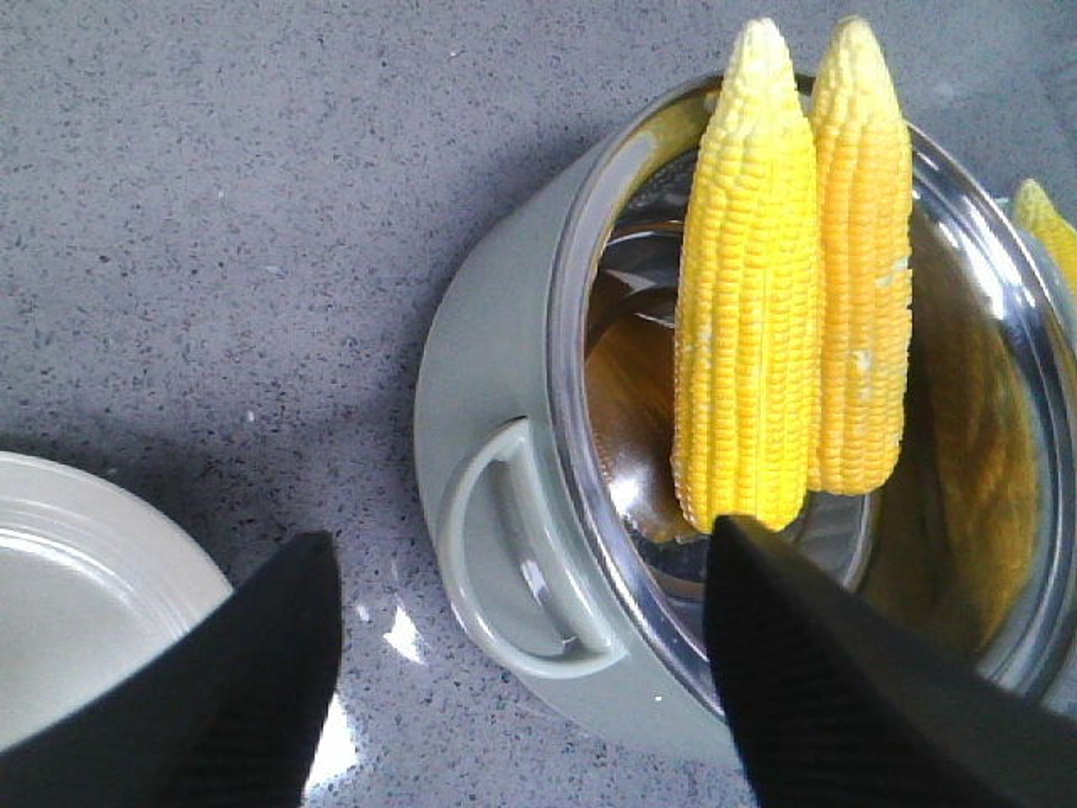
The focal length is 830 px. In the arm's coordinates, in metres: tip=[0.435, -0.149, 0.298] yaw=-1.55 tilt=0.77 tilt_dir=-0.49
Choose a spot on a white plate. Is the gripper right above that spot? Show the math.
White plate: at (106, 581)
Spot straight below the gripper: (254, 593)
Gap right in the picture ~ -0.049 m
Gap up in the picture ~ 0.003 m
Picture right, in the arm's axes = (cos(yaw), sin(yaw)) = (cos(-1.55), sin(-1.55)) = (0.021, -1.000)
Picture up, in the arm's axes = (-sin(yaw), cos(yaw)) = (1.000, 0.021)
Move = gap right * picture right + gap up * picture up = -0.049 * (0.021, -1.000) + 0.003 * (1.000, 0.021) = (0.002, 0.049) m
Target = tip + move = (0.435, -0.149) + (0.002, 0.049) = (0.437, -0.100) m
Length of the move = sqrt(0.002**2 + 0.049**2) = 0.049 m
Lined up (within 0.02 m)? 0.049 >= 0.02, so no
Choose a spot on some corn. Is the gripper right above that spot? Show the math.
Corn: at (746, 344)
Spot straight below the gripper: (254, 593)
Gap right in the picture ~ 0.129 m
Gap up in the picture ~ 0.078 m
Picture right, in the arm's axes = (cos(yaw), sin(yaw)) = (cos(-1.55), sin(-1.55)) = (0.021, -1.000)
Picture up, in the arm's axes = (-sin(yaw), cos(yaw)) = (1.000, 0.021)
Move = gap right * picture right + gap up * picture up = 0.129 * (0.021, -1.000) + 0.078 * (1.000, 0.021) = (0.081, -0.127) m
Target = tip + move = (0.435, -0.149) + (0.081, -0.127) = (0.516, -0.276) m
Length of the move = sqrt(0.081**2 + (-0.127)**2) = 0.151 m
Lined up (within 0.02 m)? 0.151 >= 0.02, so no
